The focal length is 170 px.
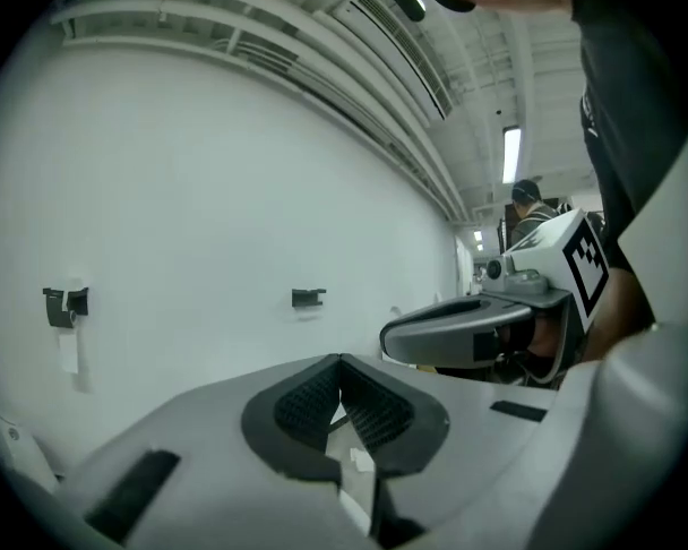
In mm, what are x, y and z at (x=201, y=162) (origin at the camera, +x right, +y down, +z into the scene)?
(-691, -552, 588)

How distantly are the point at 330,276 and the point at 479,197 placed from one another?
364.8 centimetres

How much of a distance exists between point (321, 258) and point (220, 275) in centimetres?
60.1

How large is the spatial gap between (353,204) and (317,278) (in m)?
0.709

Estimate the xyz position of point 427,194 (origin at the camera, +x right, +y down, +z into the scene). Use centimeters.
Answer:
(149.3, -143.6, 272.2)

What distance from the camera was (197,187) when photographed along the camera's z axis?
0.590m

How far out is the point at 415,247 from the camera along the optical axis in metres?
2.155

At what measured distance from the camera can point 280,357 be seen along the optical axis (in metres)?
0.856

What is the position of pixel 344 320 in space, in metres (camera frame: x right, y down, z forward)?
(0.005, 0.329, 1.201)

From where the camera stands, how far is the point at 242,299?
74.6 cm

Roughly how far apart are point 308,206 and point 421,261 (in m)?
1.818

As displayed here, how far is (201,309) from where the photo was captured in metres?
0.614

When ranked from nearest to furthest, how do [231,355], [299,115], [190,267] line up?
[190,267], [231,355], [299,115]

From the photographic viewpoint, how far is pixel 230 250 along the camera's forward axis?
712 millimetres

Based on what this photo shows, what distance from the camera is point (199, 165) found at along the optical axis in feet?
1.912

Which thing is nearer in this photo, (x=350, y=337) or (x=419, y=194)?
(x=350, y=337)

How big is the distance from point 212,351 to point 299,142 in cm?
136.4

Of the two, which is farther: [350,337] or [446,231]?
[446,231]

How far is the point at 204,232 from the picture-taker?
0.628 m

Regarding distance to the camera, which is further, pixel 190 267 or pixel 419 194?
pixel 419 194

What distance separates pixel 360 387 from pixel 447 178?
278.9 cm

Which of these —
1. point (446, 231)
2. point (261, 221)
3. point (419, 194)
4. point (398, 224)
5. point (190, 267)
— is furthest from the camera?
point (446, 231)

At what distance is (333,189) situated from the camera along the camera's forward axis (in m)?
1.187
